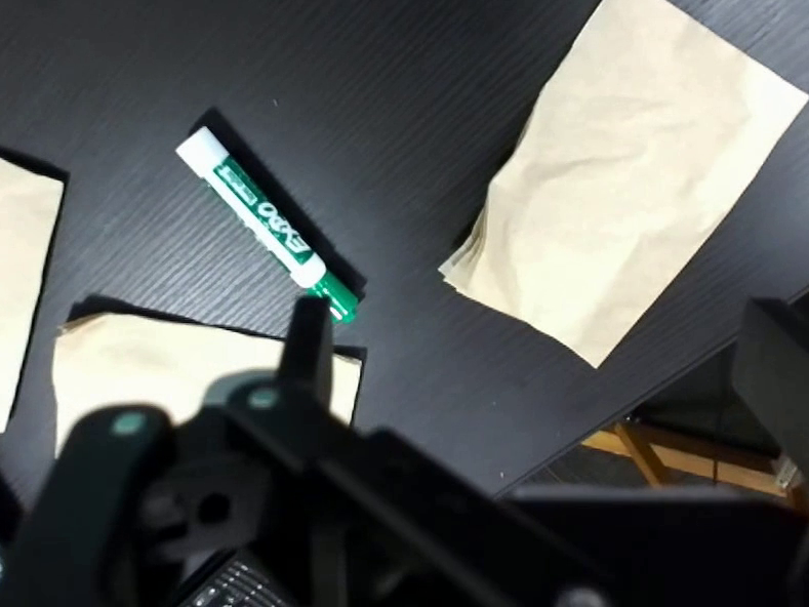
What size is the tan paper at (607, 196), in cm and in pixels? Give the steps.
True size ≈ 16.1 cm
Edges: (525, 320), (715, 35)
Size in the image = √((715 − 525)² + (320 − 35)²) = 343 px
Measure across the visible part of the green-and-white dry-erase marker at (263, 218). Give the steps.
True size ≈ 12.0 cm
Edges: (188, 137), (353, 316)
Size in the image = √((353 − 188)² + (316 − 137)²) = 243 px
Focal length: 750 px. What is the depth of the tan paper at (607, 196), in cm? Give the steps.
Depth = focal length × true size / size in the image = 750 × 16.1 / 343 = 35.2 cm
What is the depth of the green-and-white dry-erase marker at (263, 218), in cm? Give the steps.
Depth = focal length × true size / size in the image = 750 × 12.0 / 243 = 37.0 cm
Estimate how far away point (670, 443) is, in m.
1.30
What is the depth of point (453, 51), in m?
0.34
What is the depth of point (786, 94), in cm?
34.0
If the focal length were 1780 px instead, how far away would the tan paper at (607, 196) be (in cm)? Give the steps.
Depth = focal length × true size / size in the image = 1780 × 16.1 / 343 = 83.6 cm
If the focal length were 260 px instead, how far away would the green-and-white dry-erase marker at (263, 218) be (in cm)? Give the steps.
Depth = focal length × true size / size in the image = 260 × 12.0 / 243 = 12.8 cm
